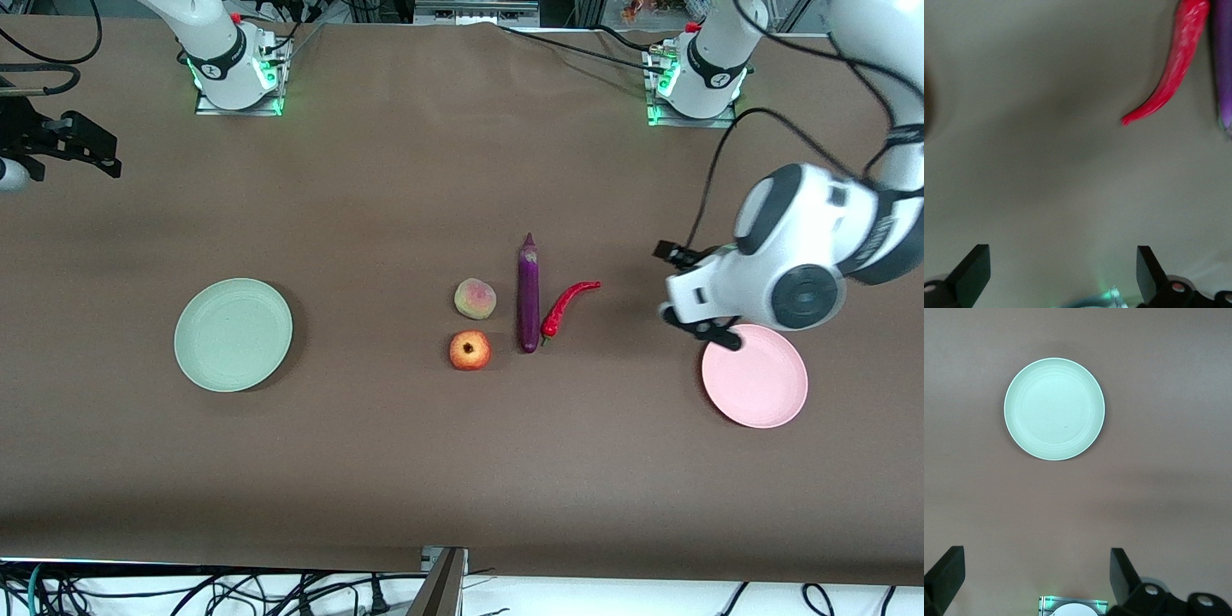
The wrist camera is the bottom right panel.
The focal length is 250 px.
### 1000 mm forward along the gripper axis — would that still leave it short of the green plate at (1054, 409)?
nope

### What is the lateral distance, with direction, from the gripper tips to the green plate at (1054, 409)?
right 12 mm

